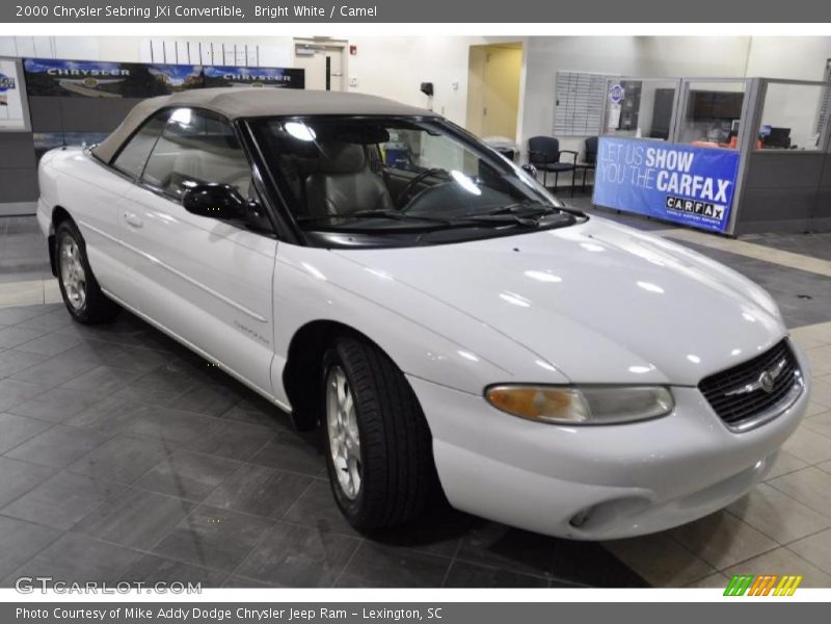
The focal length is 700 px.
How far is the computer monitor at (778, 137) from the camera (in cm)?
767.2
